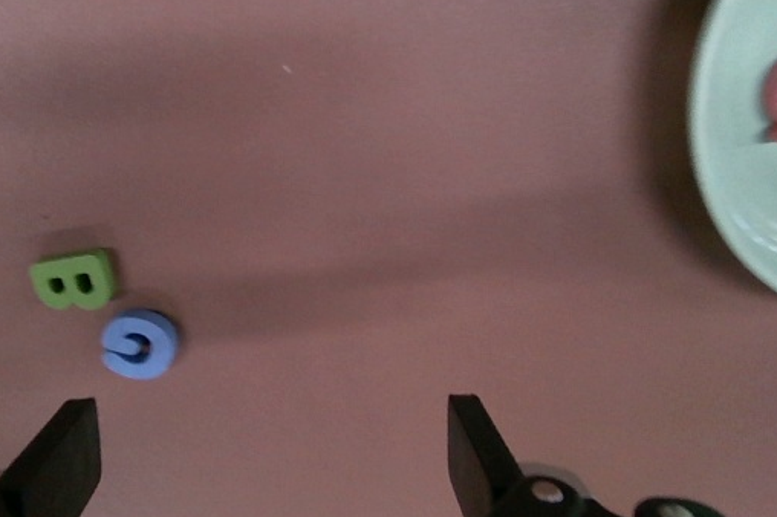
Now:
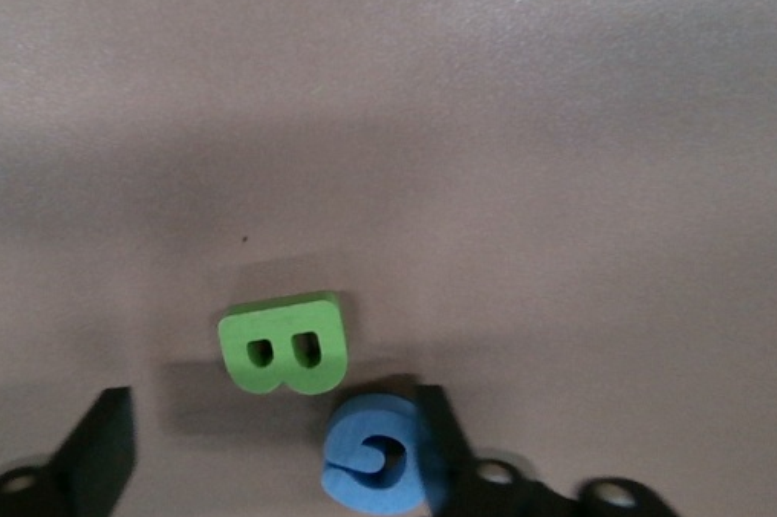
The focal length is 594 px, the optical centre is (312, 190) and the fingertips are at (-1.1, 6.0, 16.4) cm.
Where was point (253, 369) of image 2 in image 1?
[53, 294]
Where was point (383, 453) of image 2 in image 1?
[138, 344]
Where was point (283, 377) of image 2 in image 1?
[72, 299]
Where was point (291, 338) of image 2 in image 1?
[74, 277]
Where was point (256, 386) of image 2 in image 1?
[55, 304]
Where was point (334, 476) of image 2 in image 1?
[109, 356]
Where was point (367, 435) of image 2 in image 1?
[127, 332]
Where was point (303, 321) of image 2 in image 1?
[80, 267]
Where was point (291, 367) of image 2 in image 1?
[75, 294]
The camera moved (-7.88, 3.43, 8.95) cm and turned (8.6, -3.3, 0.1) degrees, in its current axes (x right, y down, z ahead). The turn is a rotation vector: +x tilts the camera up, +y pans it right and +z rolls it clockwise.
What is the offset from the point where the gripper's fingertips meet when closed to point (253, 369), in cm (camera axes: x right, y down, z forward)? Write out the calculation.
Match in image 1: (53, 294)
Lens distortion: small
Without the rotation = (53, 294) rotated by (-8.6, 3.3, -0.1) degrees = (84, 386)
Shift in x = 84 − 253 = -169 px
Pixels from centre = 84 − 312 = -228 px
Depth = (focal length × move right − pixels from centre × move ahead) / shift = (594 × (-7.88) − (-228) × 8.95) / (-169) = (-4680.72 − (-2040.6)) / (-169) = -2640.12 / (-169) = 15.6 cm
Right of the camera = (x − centre x) × depth / focal length = (253 − 312) × 15.6 / 594 = -1.5 cm
Down from the camera = (y − centre y) × depth / focal length = (369 − 190) × 15.6 / 594 = 4.7 cm
Offset = (right, down, depth) − fingertips = (-1.5, 4.7, 15.6) − (-1.1, 6.0, 16.4) = (-0.4, -1.3, -0.8) cm
Would closing now pinch that exact spot? maybe
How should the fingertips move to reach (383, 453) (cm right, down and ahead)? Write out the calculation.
Match in image 1: (138, 344)
Lens distortion: small
Without the rotation = (138, 344) rotated by (-8.6, 3.3, -0.1) degrees = (167, 441)
Shift in x = 167 − 383 = -216 px
Pixels from centre = 167 − 312 = -145 px
Depth = (focal length × move right − pixels from centre × move ahead) / shift = (594 × (-7.88) − (-145) × 8.95) / (-216) = (-4680.72 − (-1297.75)) / (-216) = -3382.97 / (-216) = 15.7 cm
Right of the camera = (x − centre x) × depth / focal length = (383 − 312) × 15.7 / 594 = 1.9 cm
Down from the camera = (y − centre y) × depth / focal length = (453 − 190) × 15.7 / 594 = 7.0 cm
Offset = (right, down, depth) − fingertips = (1.9, 7.0, 15.7) − (-1.1, 6.0, 16.4) = (3.0, 1.0, -0.7) cm
Would closing now pinch that exact spot? maybe
